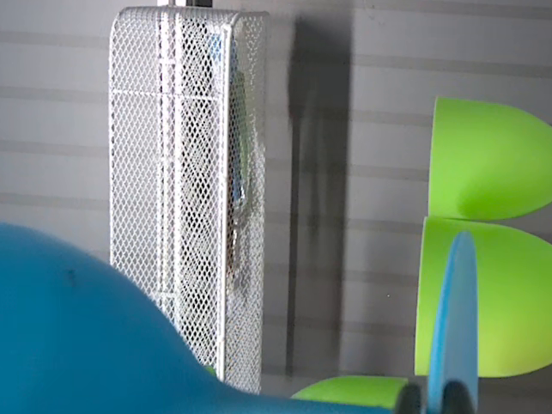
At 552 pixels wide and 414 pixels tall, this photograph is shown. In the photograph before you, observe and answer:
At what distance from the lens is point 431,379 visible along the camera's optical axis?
0.095m

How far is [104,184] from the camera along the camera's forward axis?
72.6 centimetres

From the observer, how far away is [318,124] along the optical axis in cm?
63.3

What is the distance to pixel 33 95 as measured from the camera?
0.718 metres

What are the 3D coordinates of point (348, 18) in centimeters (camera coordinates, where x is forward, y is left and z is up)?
(58.9, -7.4, 18.3)

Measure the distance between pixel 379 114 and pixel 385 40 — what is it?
74 millimetres

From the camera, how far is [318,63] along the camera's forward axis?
613mm

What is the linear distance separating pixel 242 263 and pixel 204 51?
0.627ft

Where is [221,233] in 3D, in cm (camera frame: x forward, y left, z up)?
(55.1, 4.1, -1.8)

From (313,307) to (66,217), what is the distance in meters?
0.296

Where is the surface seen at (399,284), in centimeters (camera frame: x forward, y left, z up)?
(65.8, -14.1, -8.0)

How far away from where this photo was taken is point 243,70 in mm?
531

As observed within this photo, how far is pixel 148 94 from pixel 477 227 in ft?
1.063

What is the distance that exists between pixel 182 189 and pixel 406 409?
1.552ft

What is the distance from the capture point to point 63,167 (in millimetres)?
734

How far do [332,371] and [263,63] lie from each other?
0.342 m

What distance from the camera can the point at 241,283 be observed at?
0.601 m

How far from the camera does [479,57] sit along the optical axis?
0.558m
